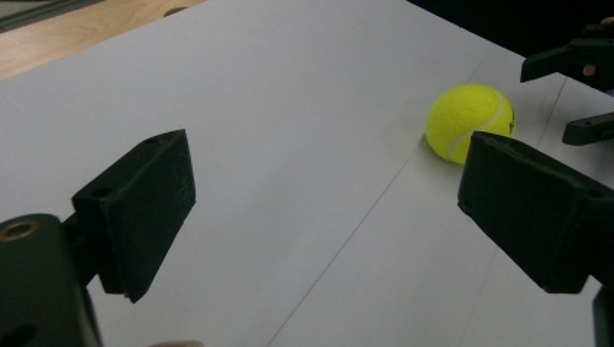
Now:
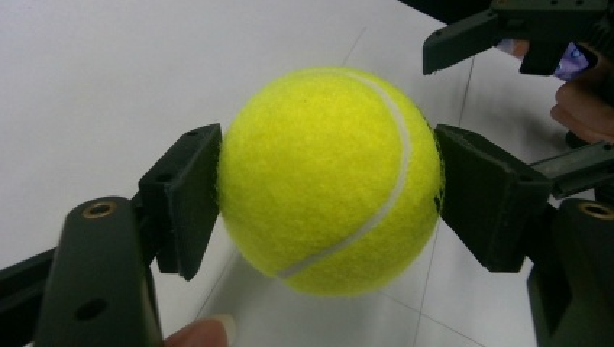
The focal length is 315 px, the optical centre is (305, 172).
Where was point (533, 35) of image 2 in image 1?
[598, 61]
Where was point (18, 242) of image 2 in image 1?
[322, 129]
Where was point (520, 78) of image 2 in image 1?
[601, 104]
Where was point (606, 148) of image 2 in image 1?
out of view
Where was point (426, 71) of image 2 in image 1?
[522, 80]
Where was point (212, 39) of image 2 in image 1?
[392, 60]
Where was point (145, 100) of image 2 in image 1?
[363, 84]
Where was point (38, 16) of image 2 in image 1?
[311, 42]
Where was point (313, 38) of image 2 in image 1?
[448, 65]
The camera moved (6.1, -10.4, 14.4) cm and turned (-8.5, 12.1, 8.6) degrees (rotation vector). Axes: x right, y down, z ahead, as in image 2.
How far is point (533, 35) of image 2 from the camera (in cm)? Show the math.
Same point in image 1: (598, 61)
Lens distortion: small
Corrected for the turn = (598, 61) rotated by (8.5, -12.1, -8.6) degrees = (488, -9)
Disparity in x = 488 - 533 = -45 px
Pixels from centre = 488 - 305 = 183 px
Depth = (focal length * move right - pixels from centre * move ahead) / disparity = (315 * 6.1 - 183 * 14.4) / (-45) = (1921.5 - 2635.2) / (-45) = -713.7 / (-45) = 15.9 cm
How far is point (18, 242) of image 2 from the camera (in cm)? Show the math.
Same point in image 1: (322, 129)
Lens distortion: small
Corrected for the turn = (322, 129) rotated by (8.5, -12.1, -8.6) degrees = (244, 82)
Disparity in x = 244 - 18 = 226 px
Pixels from centre = 244 - 305 = -61 px
Depth = (focal length * move right - pixels from centre * move ahead) / disparity = (315 * 6.1 - (-61) * 14.4) / 226 = (1921.5 - (-878.4)) / 226 = 2799.9 / 226 = 12.4 cm
